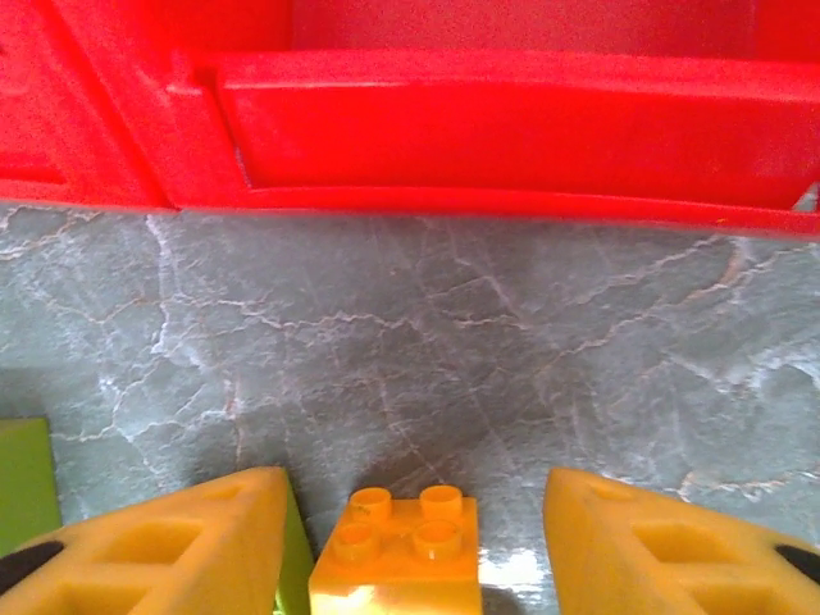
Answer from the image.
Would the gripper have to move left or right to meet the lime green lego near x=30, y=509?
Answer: left
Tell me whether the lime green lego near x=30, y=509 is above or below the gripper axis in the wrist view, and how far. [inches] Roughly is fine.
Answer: 1 in down
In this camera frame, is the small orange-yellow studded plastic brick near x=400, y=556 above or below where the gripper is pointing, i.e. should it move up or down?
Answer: down
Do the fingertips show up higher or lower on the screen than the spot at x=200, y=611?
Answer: higher
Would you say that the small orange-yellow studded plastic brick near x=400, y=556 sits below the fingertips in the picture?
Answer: yes
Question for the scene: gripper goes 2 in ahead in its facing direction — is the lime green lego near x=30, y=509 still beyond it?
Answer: no
